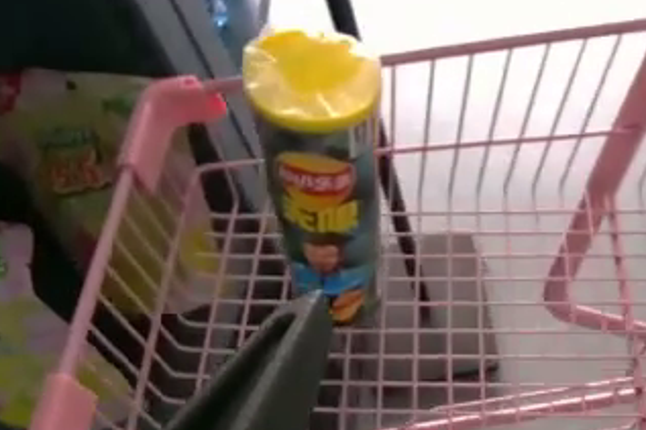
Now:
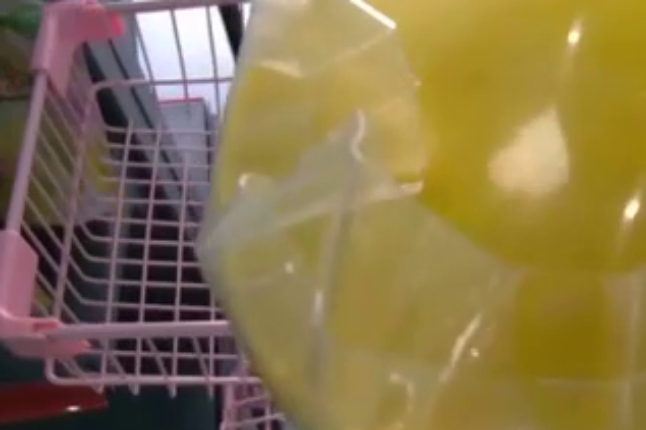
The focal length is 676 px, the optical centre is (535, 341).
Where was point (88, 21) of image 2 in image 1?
[186, 103]
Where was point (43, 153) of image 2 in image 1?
[124, 260]
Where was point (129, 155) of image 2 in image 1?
[231, 244]
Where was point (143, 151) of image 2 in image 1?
[248, 238]
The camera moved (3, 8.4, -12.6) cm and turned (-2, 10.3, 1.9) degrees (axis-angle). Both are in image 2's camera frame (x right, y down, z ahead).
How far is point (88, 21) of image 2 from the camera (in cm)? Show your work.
In image 1: (186, 103)
Lens distortion: small
Corrected for the turn = (186, 103) rotated by (2, -10.3, -1.9) degrees = (-2, 60)
Parallax in x = -2 − 88 = -90 px
Pixels from centre = -2 − 535 = -537 px
Depth = (focal length × move right − pixels from centre × move ahead) ÷ parallax = (676 × 3 − (-537) × (-12.6)) ÷ (-90) = (2028 − 6766.2) ÷ (-90) = -4738.2 ÷ (-90) = 52.6 cm
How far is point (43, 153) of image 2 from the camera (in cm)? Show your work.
In image 1: (124, 260)
Lens distortion: small
Corrected for the turn = (124, 260) rotated by (2, -10.3, -1.9) degrees = (-71, 240)
Parallax in x = -71 − 43 = -114 px
Pixels from centre = -71 − 535 = -606 px
Depth = (focal length × move right − pixels from centre × move ahead) ÷ parallax = (676 × 3 − (-606) × (-12.6)) ÷ (-114) = (2028 − 7635.6) ÷ (-114) = -5607.6 ÷ (-114) = 49.2 cm
